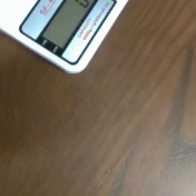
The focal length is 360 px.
At what distance from the camera does the surface at [159, 147] appear? A rough figure will do.
Answer:
around 30 cm
Along the viewing direction, how far away is the surface at [162, 1]? A rough figure will do.
Answer:
around 32 cm
Could you estimate how far the surface at [8, 74] is from the camera? A rough figure will do.
Answer:
around 31 cm
More than 67 cm between the camera and the surface at [48, 163]?
Answer:
no
From the surface at [162, 1], how far is the surface at [159, 147]? A rough figure will do.
Answer:
around 13 cm
What's the range from the camera to the surface at [38, 22]? A rough figure will do.
Answer:
around 29 cm
camera to the surface at [78, 168] distance pls
A rough figure will do.
Answer:
around 30 cm
the camera and the surface at [110, 125] less than 20 cm apart?
Answer:
no
